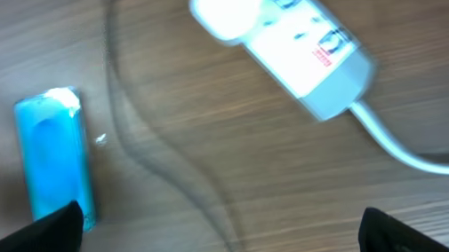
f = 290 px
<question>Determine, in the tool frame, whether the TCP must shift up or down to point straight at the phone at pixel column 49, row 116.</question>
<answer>Down</answer>
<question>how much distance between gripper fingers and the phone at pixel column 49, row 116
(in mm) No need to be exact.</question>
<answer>268 mm</answer>
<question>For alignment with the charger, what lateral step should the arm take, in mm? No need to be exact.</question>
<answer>Right: 27 mm</answer>
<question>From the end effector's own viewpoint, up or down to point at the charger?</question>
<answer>Up</answer>
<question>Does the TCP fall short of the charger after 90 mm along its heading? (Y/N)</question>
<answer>Y</answer>
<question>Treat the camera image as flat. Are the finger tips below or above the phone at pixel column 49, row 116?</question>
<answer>Below</answer>
